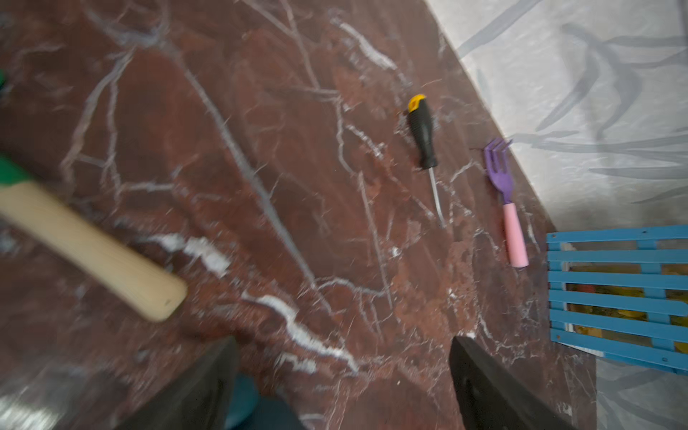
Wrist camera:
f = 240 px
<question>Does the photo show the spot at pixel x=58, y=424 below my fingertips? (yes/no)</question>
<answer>yes</answer>
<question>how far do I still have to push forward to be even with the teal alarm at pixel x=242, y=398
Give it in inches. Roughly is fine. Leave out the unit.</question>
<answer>1</answer>
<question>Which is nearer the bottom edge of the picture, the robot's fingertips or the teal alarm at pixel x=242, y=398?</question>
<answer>the teal alarm at pixel x=242, y=398</answer>
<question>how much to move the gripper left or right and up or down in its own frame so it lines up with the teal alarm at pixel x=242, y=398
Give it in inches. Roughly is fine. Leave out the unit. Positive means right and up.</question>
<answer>-2, -3</answer>
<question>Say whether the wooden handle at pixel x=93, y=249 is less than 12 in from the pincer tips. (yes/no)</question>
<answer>yes</answer>
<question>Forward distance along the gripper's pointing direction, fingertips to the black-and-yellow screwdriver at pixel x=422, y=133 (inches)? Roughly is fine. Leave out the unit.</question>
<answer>10</answer>
